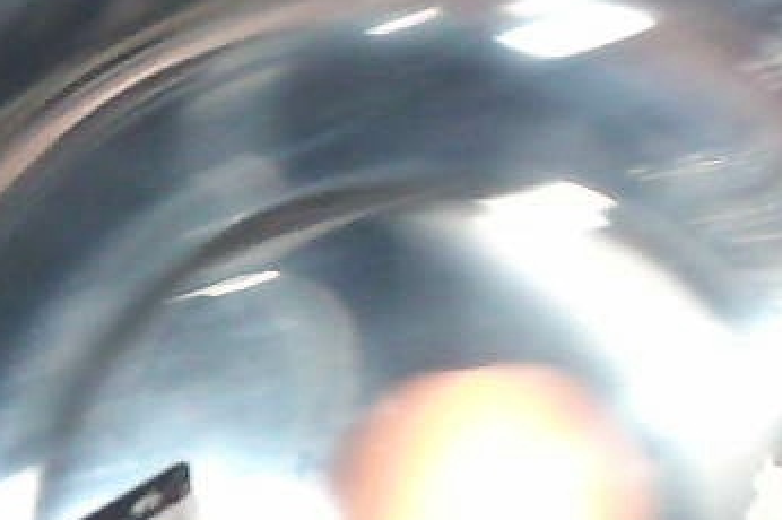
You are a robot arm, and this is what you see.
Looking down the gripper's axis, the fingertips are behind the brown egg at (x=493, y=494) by 2.0 centimetres.
